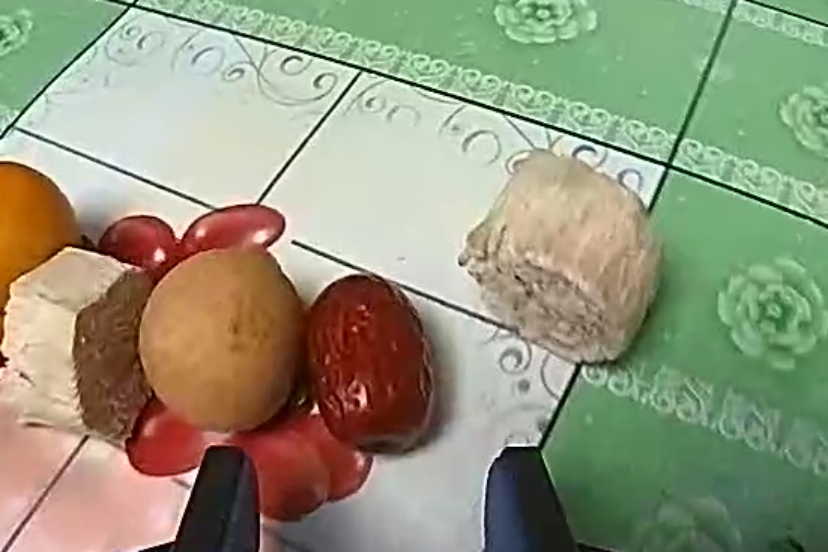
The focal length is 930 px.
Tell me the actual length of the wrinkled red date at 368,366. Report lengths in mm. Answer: 27 millimetres
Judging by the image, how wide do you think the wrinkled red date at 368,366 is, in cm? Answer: 1.8 centimetres
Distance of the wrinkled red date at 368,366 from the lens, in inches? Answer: 5.3 inches
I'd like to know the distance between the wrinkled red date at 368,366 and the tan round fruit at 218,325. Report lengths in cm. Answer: 2.3 centimetres
